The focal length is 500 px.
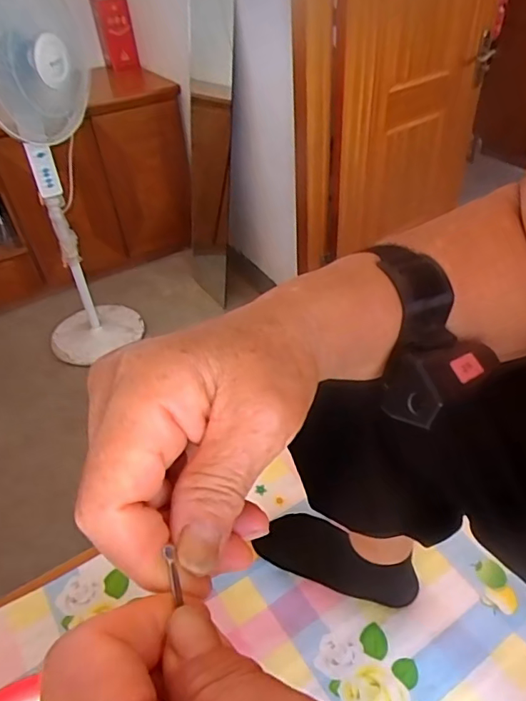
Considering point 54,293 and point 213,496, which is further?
point 54,293

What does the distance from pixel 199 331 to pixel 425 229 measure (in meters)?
0.171

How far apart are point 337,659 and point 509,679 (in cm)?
20.3

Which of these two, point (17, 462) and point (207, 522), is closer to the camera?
point (207, 522)

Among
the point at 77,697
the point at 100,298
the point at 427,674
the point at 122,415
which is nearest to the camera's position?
the point at 77,697

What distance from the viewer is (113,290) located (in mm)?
2134

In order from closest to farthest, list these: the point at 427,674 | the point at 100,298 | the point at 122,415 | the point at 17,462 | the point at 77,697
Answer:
the point at 77,697, the point at 122,415, the point at 427,674, the point at 17,462, the point at 100,298

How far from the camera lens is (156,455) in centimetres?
15.0

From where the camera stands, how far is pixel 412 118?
1.753 meters

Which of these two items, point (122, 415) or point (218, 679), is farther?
point (122, 415)

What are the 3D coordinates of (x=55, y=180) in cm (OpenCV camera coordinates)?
(-63.0, -51.4, 159.9)

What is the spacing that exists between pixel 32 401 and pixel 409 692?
1679 mm

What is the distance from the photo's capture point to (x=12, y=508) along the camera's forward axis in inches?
60.94

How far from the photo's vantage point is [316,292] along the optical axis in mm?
219

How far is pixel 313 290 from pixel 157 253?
2.450 meters

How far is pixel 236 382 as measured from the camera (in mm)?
162

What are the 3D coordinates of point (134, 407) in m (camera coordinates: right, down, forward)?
(-0.038, 0.017, 0.150)

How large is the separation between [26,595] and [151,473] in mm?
628

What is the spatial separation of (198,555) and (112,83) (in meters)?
2.317

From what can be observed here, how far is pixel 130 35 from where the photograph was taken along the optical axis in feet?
6.513

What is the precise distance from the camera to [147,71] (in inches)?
85.55

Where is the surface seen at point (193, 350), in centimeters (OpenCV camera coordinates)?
(-2.2, 0.0, 16.3)

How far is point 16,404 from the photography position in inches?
73.43
